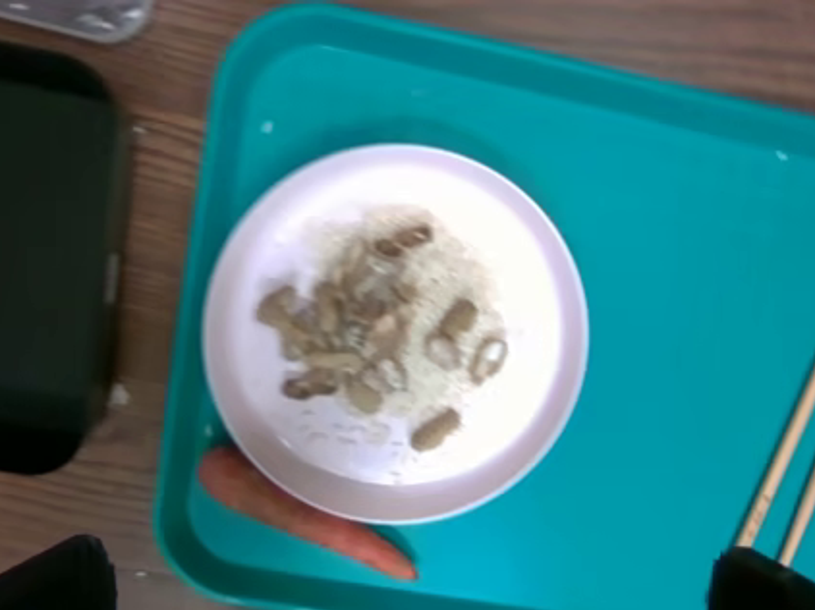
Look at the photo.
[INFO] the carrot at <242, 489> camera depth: 303 millimeters
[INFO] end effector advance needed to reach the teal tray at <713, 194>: 255 millimeters
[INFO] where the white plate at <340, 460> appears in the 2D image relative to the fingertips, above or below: above
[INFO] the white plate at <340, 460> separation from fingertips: 237 millimeters
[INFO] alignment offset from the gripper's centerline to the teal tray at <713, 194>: 155 millimeters right, 2 millimeters up
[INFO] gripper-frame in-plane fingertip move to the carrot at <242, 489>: 82 millimeters left, 122 millimeters down
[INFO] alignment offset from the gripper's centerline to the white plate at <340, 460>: 37 millimeters left, 124 millimeters down
